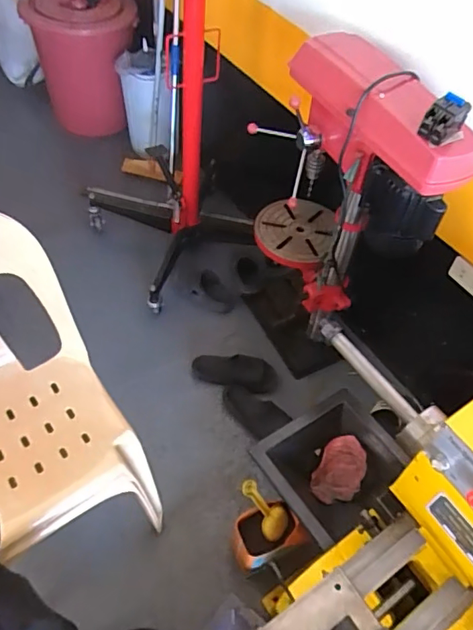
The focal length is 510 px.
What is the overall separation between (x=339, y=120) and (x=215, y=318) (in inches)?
31.70

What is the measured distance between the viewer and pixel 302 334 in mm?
1687

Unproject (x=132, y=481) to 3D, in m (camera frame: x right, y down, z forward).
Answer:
(-0.206, 0.332, 1.030)

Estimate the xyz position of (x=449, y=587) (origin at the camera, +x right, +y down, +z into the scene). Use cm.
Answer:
(30.8, 39.2, 72.4)

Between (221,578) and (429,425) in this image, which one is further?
(221,578)

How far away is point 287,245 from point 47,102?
5.483ft

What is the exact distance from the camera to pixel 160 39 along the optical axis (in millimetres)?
1848

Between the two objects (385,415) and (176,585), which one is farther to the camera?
(385,415)

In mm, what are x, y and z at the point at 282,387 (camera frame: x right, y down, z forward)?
(148, 226, 1599)

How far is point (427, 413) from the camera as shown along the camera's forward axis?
77.1 centimetres

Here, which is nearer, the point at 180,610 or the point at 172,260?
the point at 180,610

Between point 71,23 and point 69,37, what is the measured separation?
2.36 inches

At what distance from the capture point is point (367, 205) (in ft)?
3.622

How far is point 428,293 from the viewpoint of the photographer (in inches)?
52.42

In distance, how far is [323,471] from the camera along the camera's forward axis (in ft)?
3.760

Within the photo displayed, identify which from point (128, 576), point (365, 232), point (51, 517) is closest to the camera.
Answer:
point (51, 517)

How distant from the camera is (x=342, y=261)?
1.334m

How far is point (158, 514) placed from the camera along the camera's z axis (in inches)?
51.71

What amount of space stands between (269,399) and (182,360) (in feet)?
1.042

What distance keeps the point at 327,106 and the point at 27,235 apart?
2.256ft

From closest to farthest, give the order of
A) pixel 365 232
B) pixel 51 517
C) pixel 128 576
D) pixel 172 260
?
1. pixel 51 517
2. pixel 365 232
3. pixel 128 576
4. pixel 172 260

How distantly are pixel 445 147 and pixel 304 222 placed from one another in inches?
25.00

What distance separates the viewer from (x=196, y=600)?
4.146 ft
